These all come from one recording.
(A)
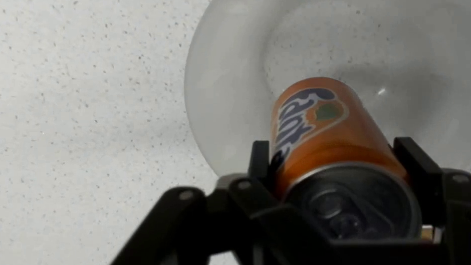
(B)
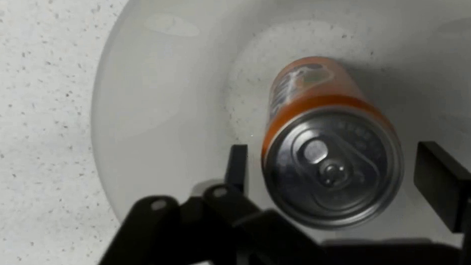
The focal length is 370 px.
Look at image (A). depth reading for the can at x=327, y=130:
146mm
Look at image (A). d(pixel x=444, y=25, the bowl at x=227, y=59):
150mm
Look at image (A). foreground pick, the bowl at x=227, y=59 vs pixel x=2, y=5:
the bowl at x=227, y=59
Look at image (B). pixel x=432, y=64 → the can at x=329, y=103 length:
121mm
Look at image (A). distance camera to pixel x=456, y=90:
253mm
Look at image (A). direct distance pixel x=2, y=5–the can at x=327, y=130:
310mm
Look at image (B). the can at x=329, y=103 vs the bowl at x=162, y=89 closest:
the can
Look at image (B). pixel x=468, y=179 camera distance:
120mm
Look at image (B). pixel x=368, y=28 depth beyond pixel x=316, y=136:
79mm
